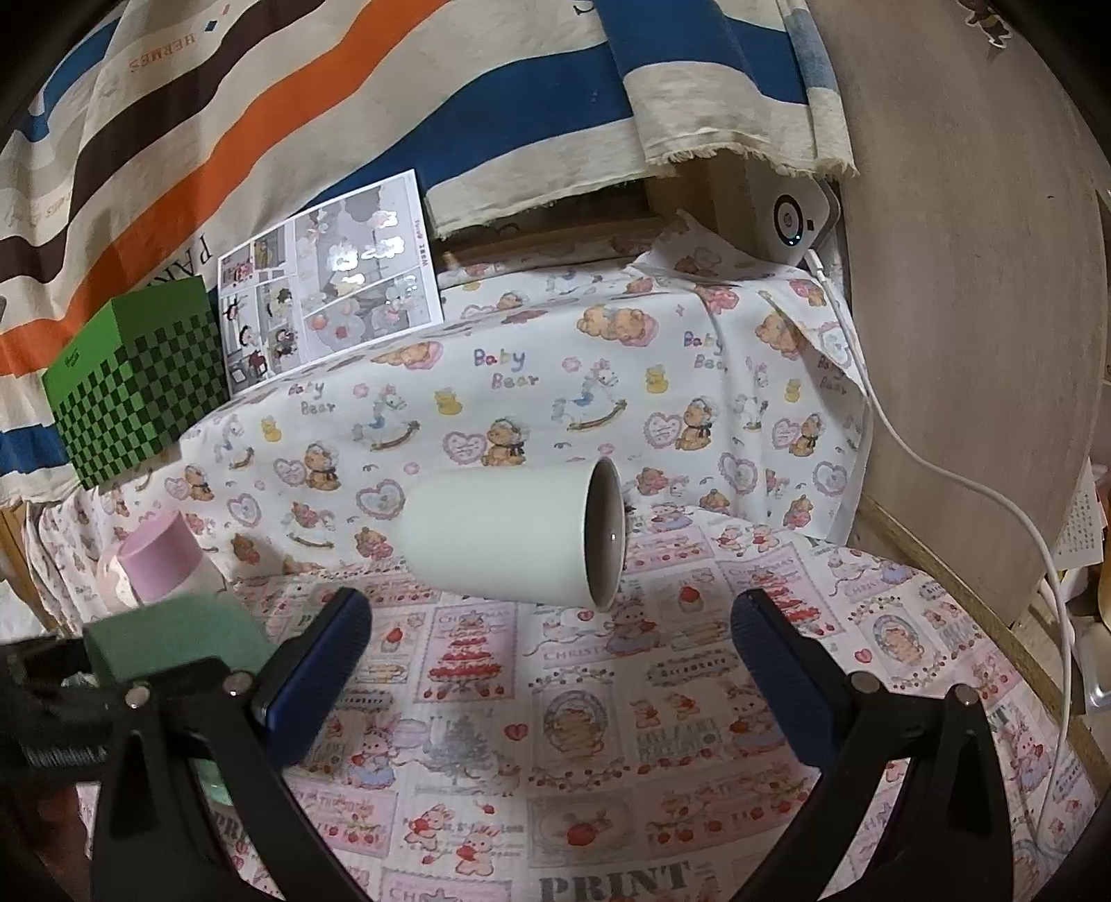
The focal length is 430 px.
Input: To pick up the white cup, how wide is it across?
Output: 0.068 m
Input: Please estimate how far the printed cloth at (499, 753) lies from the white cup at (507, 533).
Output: 0.103 m
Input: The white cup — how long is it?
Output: 0.128 m
